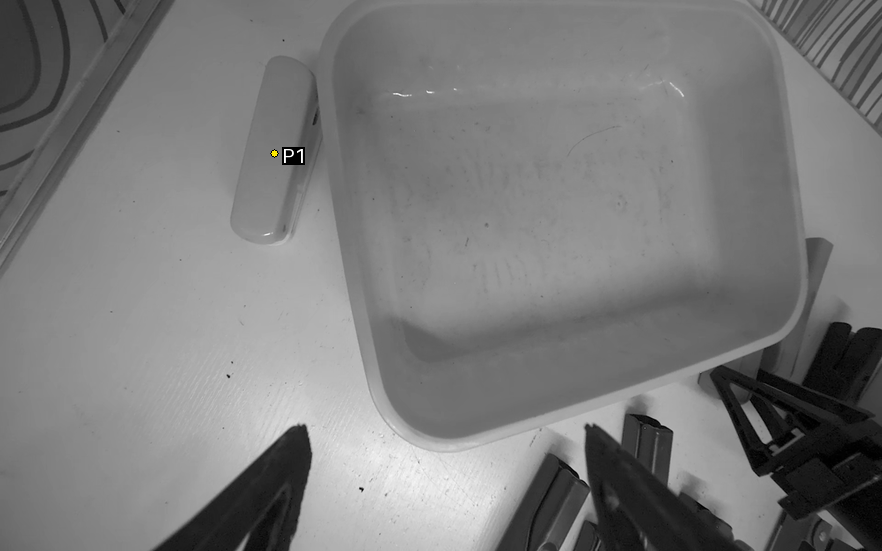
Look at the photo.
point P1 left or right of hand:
Left.
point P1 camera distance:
181 mm.
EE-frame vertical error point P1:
Up by 64 mm.
